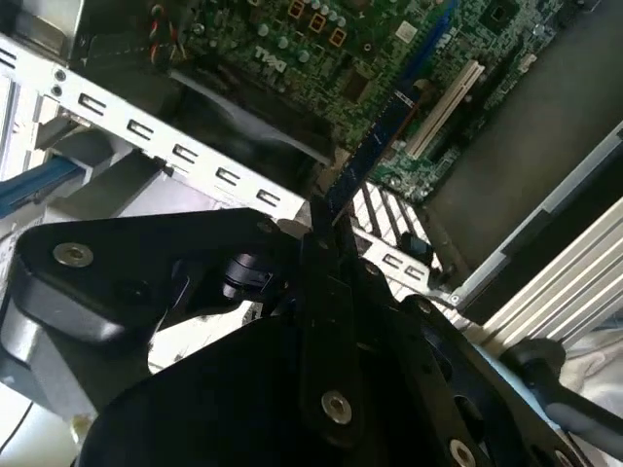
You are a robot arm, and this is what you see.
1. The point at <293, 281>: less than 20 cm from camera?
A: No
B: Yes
B
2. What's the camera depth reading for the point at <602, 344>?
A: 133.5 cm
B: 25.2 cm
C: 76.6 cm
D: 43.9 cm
C
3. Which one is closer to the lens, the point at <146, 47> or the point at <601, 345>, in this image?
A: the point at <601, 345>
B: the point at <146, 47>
B
